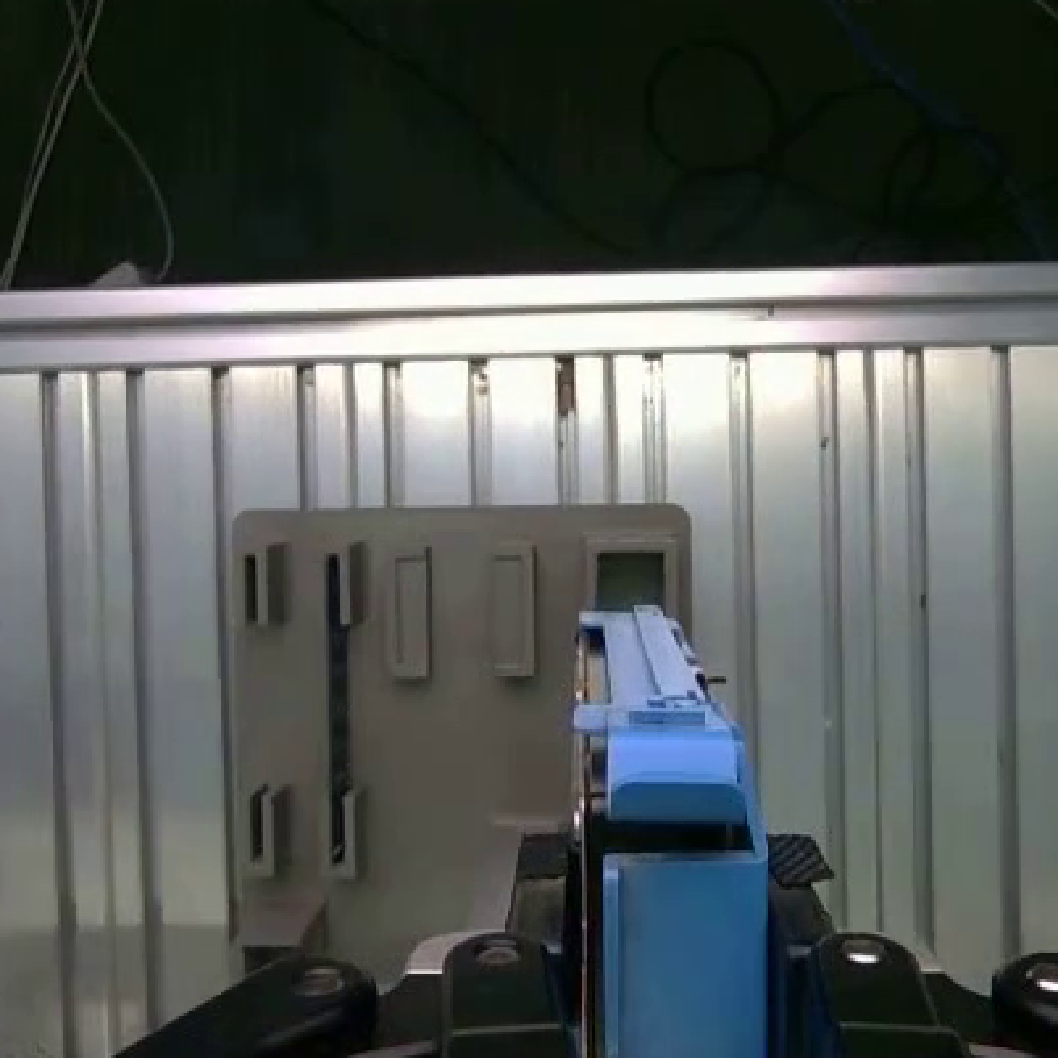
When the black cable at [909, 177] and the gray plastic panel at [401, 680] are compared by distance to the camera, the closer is the gray plastic panel.
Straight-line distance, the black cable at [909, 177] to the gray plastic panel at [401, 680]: 1078 mm.
